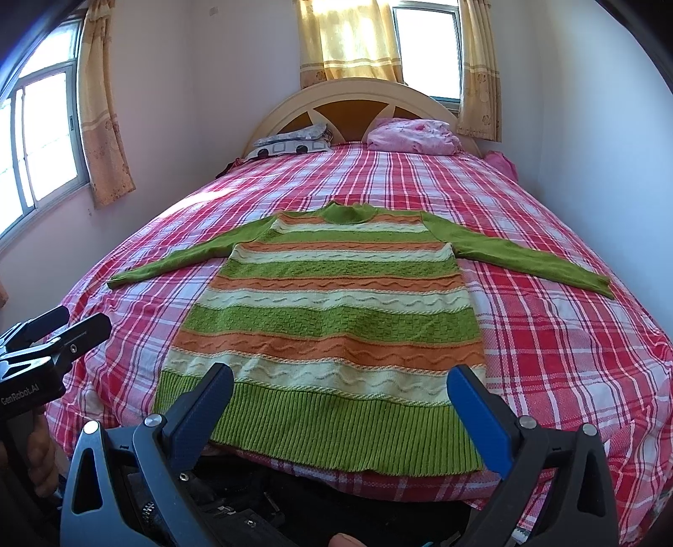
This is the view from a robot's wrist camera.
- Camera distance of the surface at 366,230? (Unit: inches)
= 20.4
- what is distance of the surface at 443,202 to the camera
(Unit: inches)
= 25.3
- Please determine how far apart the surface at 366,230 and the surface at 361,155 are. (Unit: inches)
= 37.2
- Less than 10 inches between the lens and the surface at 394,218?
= nope
